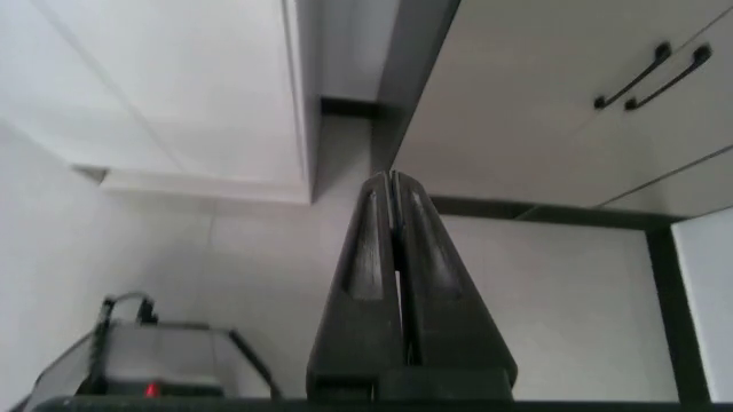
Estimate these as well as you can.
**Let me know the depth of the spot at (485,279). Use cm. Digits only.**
106.4

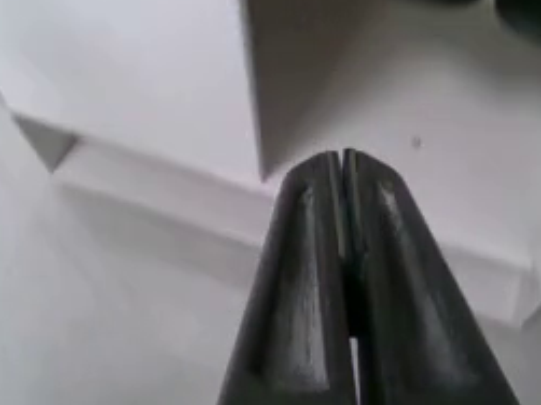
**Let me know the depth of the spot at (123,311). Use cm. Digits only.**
76.6

